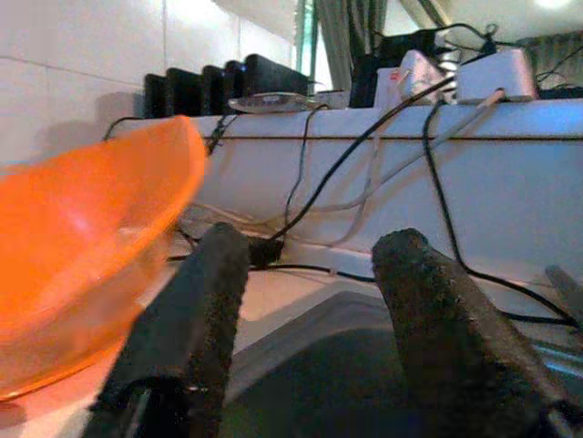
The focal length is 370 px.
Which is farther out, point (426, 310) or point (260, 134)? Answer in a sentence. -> Point (260, 134) is deeper.
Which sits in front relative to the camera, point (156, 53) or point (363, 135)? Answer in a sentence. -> Point (363, 135) is closer to the camera.
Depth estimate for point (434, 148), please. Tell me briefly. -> 0.416 metres, roughly.
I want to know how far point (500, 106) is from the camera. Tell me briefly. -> Looks like 0.377 metres.
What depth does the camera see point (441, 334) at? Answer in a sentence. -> Its depth is about 0.068 metres.
